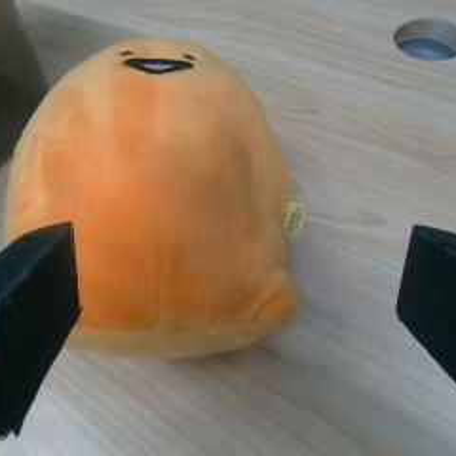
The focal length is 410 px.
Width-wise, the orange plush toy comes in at 11.5 centimetres.
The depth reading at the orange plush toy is 13.7 centimetres.
